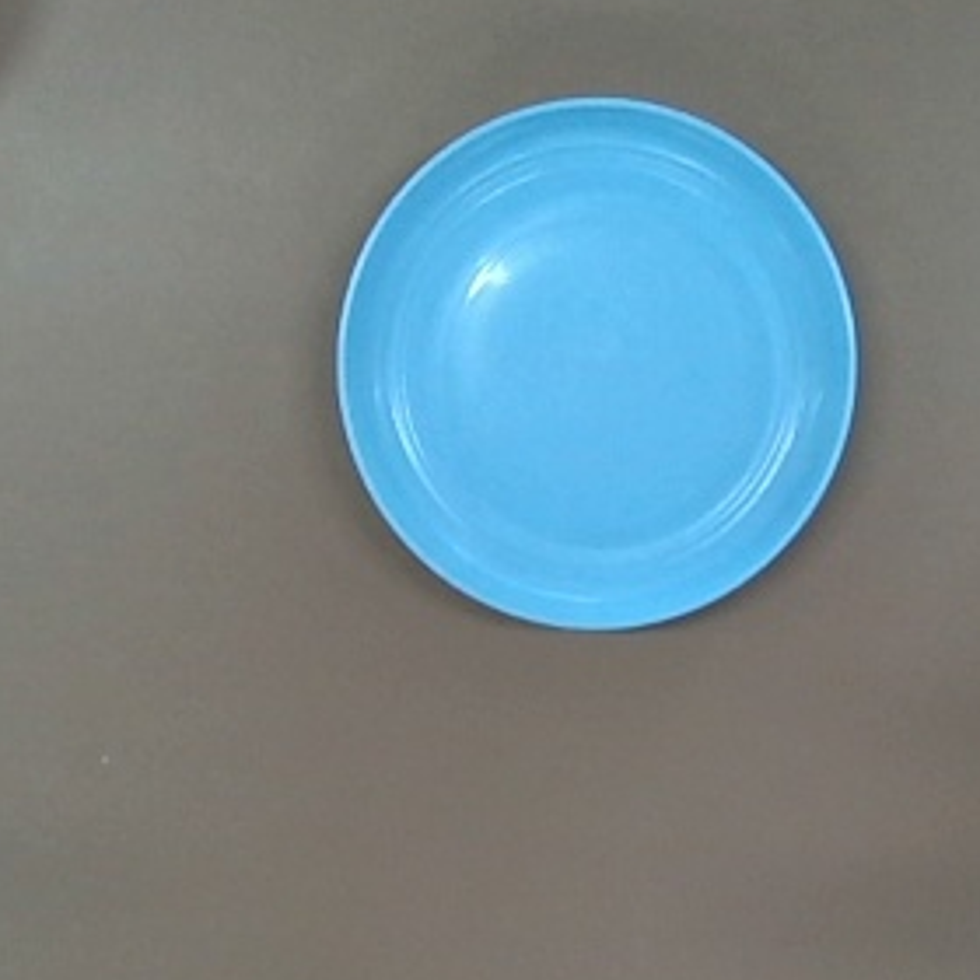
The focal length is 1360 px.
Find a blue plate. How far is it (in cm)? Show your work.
Location: (596, 362)
Edge pixels: (598, 99), (598, 631)
Apparent size = 631 - 99 = 532 px
True size: about 20.2 cm
Distance = focal length * true size / apparent size = 1360 * 20.2 / 532 = 51.6 cm
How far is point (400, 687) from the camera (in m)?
0.574
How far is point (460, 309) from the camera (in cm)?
53.1
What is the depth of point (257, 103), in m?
0.523
